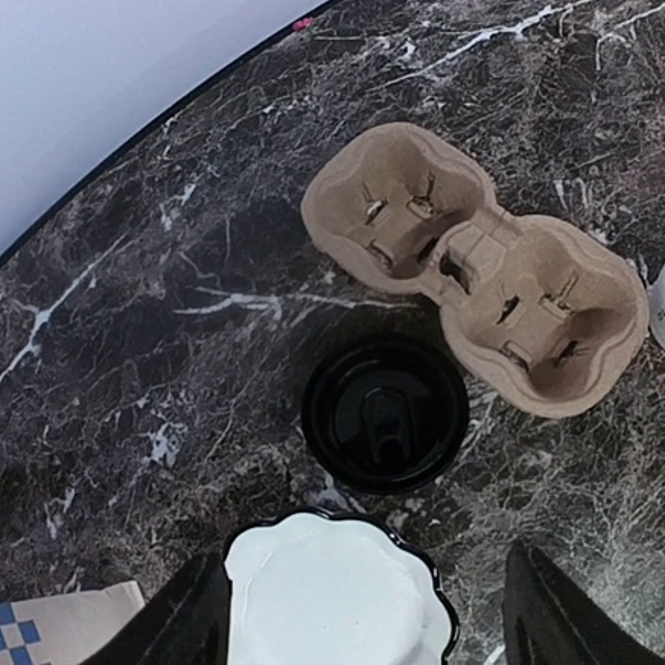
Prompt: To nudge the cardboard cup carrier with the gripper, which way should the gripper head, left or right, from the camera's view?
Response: right

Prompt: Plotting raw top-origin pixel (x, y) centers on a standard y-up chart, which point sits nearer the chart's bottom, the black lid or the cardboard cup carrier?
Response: the cardboard cup carrier

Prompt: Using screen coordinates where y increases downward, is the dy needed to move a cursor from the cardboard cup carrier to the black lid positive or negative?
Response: positive

